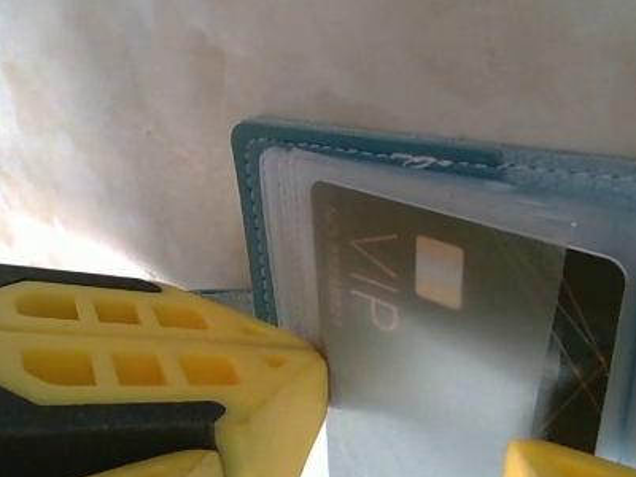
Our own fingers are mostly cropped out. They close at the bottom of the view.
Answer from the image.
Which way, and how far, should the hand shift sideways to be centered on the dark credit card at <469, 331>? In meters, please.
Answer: right by 0.019 m
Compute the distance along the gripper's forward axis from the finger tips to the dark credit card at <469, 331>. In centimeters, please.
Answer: approximately 1.8 cm
